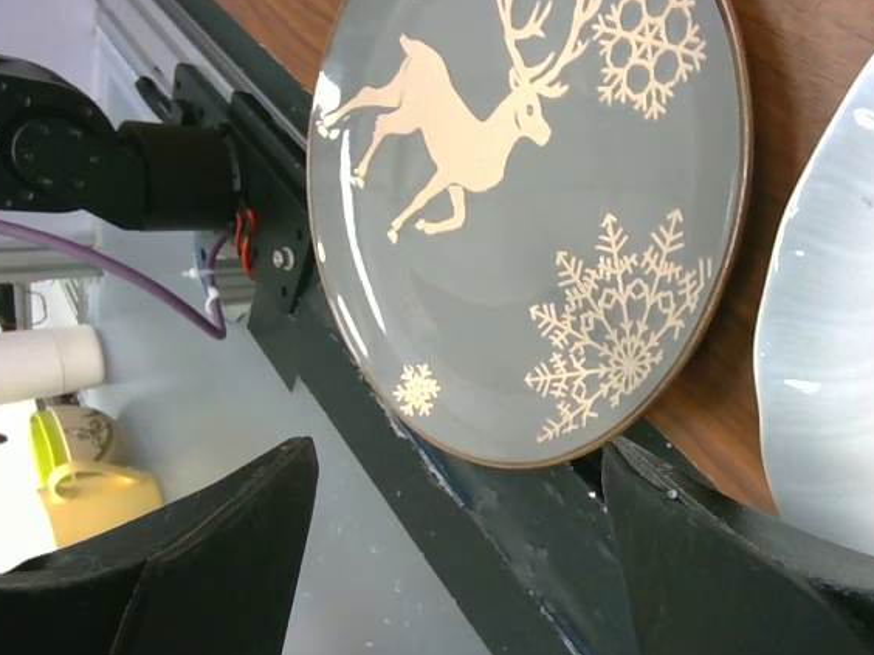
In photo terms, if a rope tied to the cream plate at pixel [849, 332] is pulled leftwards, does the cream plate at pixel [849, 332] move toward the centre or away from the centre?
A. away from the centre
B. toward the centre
B

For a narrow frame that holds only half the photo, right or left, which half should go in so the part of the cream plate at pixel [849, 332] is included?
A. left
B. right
B

